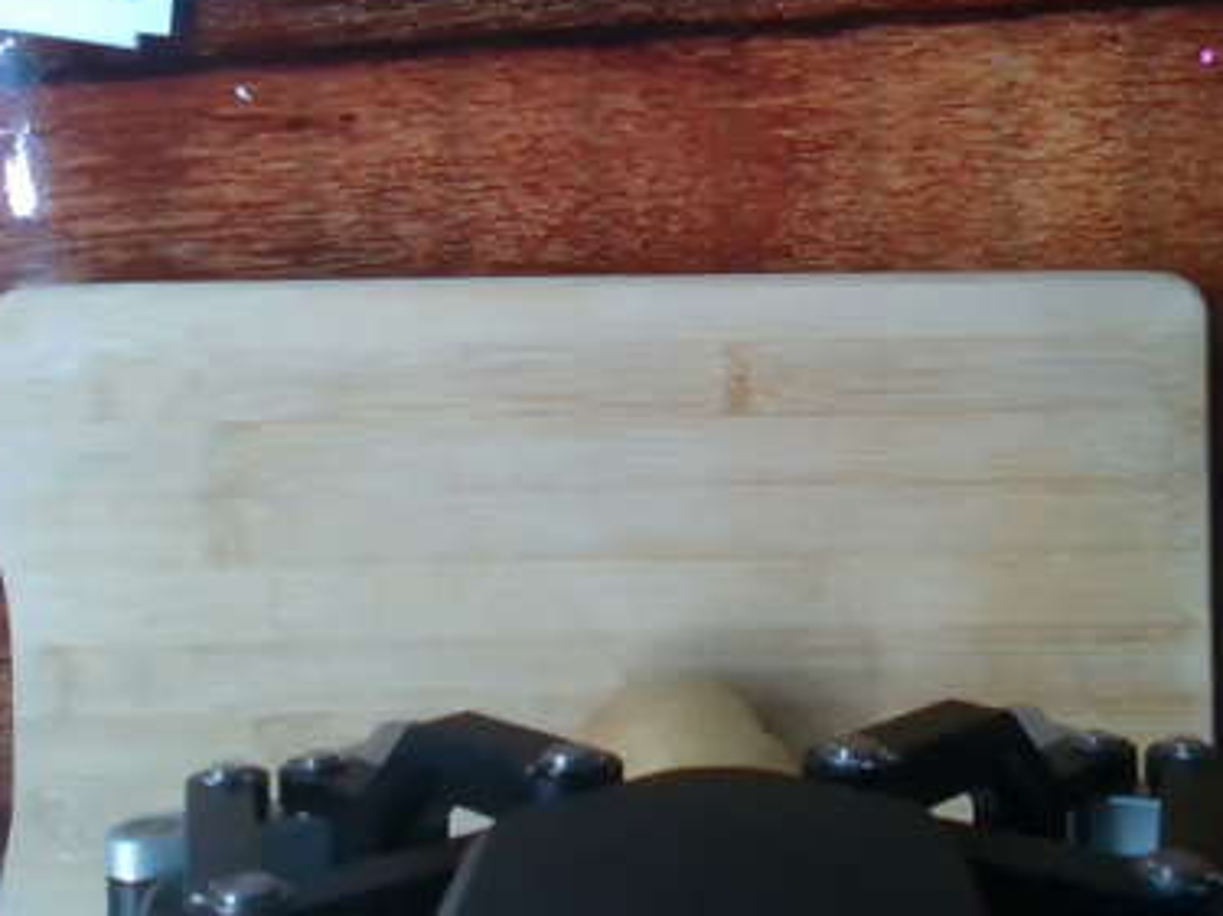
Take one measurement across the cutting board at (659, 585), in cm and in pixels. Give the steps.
Actual span ≈ 32.8 cm
Endpoints: (10, 602), (1203, 571)
Apparent span = √((1203 - 10)² + (602 - 571)²) = 1193 px
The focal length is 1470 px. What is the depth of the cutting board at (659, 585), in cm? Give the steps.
Distance from the camera = focal length · actual span / apparent span = 1470 · 32.8 / 1193 = 40.4 cm
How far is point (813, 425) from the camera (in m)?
0.41
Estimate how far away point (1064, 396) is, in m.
0.41
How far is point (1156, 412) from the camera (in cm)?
40.8
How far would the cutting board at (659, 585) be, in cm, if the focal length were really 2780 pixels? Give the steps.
Distance from the camera = focal length · actual span / apparent span = 2780 · 32.8 / 1193 = 76.4 cm
